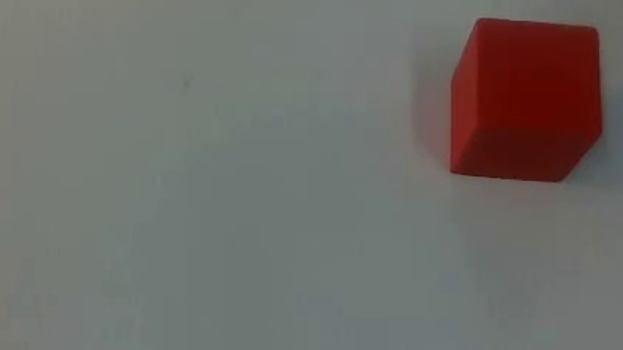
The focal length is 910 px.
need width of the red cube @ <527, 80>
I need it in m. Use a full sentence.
The red cube @ <527, 80> has a width of 0.064 m.
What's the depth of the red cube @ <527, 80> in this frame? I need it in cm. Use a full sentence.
In camera coordinates, the red cube @ <527, 80> has a depth of 35.3 cm.
